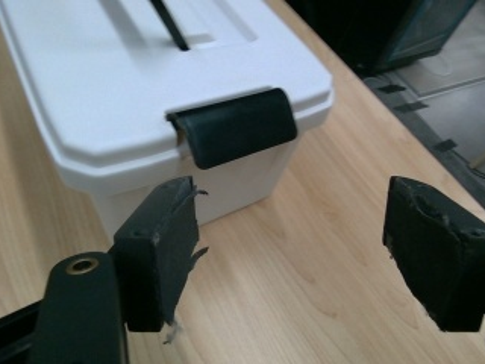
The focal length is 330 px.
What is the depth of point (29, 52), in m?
0.174
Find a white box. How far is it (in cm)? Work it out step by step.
Location: (109, 76)
Edges: (35, 117), (325, 117)
Size in pixels = 325 - 35 = 290 px
Real size ≈ 16.8 cm
Distance = focal length × real size / size in pixels = 330 × 16.8 / 290 = 19.1 cm
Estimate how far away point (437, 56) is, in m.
1.907
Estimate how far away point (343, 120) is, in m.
0.425
